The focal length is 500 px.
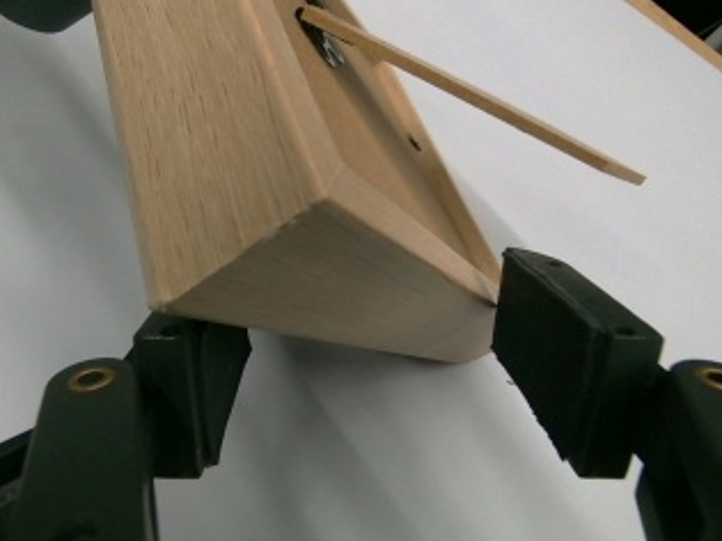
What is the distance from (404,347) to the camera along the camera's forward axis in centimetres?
10.6

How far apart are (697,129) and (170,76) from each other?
0.311m

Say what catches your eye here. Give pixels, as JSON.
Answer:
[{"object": "stand", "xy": [461, 90]}]

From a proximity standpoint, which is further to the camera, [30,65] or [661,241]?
[661,241]

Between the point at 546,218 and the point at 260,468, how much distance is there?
0.487 feet

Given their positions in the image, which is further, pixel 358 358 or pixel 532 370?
pixel 358 358

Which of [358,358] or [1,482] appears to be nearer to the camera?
[1,482]

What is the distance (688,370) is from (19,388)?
140 mm

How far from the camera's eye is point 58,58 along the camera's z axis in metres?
0.169

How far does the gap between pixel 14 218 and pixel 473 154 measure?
169mm

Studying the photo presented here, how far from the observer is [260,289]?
0.064 meters

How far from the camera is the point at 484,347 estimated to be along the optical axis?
150 mm

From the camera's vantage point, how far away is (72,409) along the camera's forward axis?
59 millimetres

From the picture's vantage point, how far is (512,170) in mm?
216

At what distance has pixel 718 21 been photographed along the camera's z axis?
3.471ft

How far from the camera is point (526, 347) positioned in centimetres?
9.1

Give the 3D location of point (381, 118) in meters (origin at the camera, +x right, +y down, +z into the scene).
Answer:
(0.007, -0.051, 0.169)

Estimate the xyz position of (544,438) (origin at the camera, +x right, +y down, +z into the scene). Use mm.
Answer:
(56, 52, 156)
